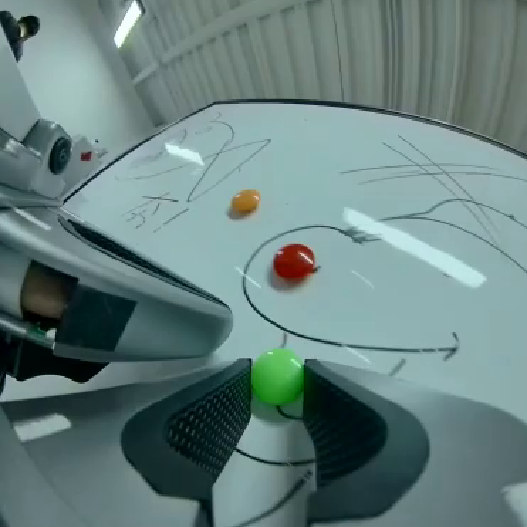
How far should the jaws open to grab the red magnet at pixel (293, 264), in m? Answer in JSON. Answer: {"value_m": 0.029}
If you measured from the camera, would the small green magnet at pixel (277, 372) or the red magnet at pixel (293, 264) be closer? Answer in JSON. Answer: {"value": "small green magnet"}
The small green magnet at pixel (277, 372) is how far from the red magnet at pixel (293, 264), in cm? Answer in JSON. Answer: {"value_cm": 6.7}
